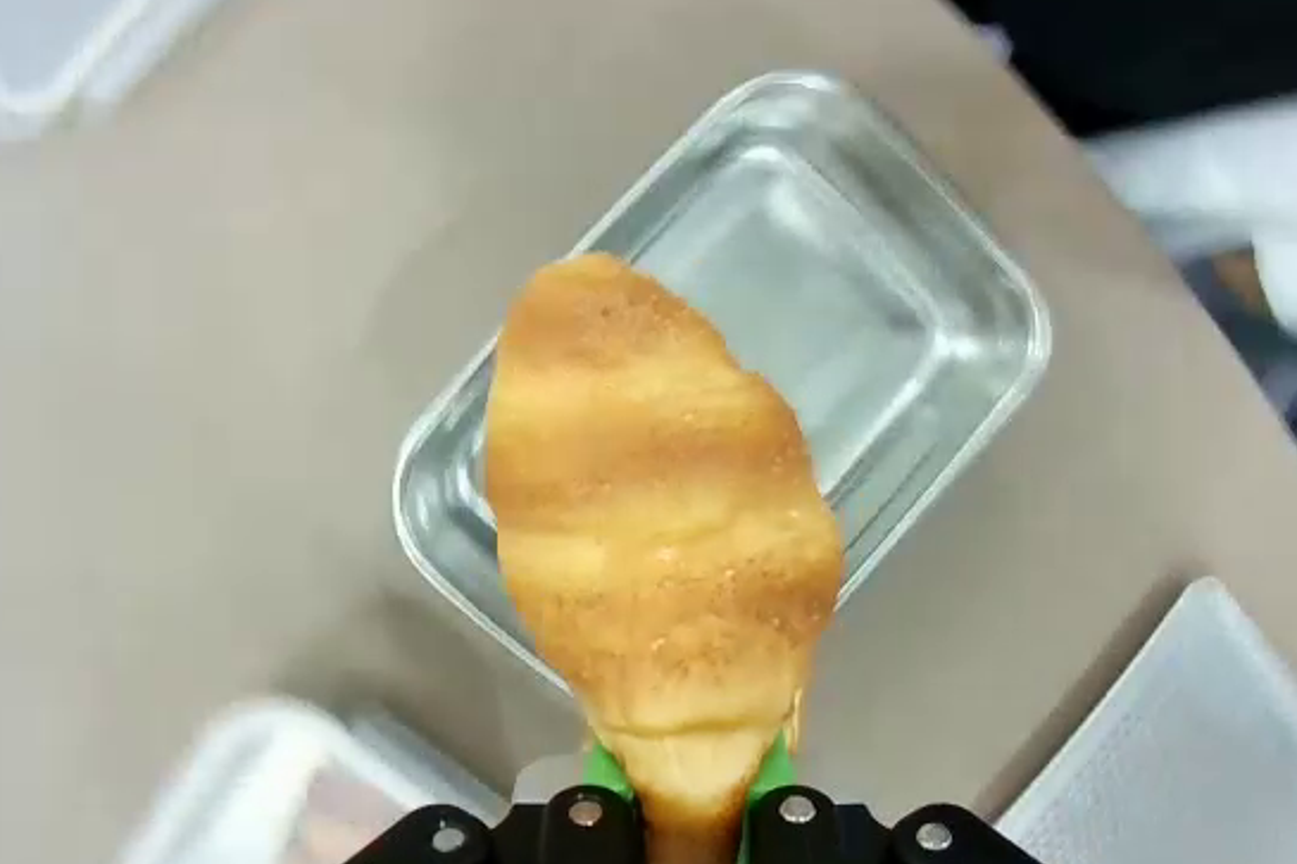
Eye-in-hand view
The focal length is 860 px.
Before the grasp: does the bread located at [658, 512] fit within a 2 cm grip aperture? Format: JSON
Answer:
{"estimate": false}
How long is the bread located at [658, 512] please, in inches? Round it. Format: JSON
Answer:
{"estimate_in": 3}
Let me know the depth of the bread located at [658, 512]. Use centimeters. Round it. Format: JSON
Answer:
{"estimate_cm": 11}
